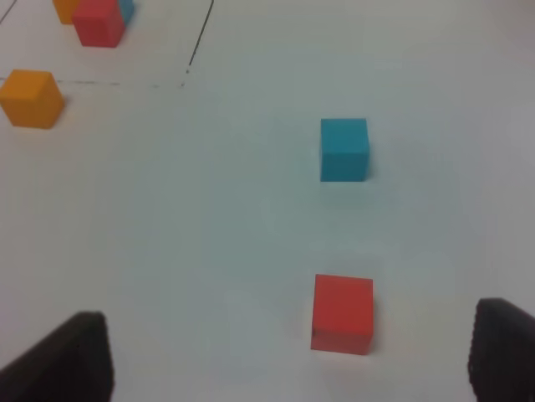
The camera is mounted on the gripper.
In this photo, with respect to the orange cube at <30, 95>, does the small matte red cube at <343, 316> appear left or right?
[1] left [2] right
2
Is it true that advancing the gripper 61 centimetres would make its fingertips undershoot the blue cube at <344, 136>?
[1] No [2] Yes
1
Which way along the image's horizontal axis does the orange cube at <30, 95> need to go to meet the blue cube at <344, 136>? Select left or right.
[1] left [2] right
2
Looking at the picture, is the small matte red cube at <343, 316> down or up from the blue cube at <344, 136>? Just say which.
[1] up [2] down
2
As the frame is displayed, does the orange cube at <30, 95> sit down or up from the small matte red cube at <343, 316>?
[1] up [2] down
1
